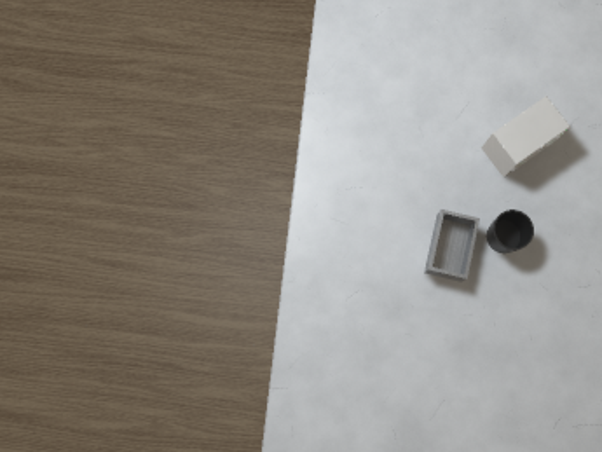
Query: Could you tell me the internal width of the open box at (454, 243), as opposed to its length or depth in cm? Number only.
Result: 3.7
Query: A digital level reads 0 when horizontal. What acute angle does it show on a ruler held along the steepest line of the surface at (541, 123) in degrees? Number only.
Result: 0
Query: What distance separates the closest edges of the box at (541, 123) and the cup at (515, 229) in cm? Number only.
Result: 4.8
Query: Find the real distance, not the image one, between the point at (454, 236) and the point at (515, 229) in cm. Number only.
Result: 7.2
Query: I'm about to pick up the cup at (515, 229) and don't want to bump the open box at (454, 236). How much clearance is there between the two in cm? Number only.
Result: 1.5
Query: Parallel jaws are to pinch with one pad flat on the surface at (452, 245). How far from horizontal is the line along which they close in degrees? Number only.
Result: 90
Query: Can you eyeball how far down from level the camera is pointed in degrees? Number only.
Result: 81
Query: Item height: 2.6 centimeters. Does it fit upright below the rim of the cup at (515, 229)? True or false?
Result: true
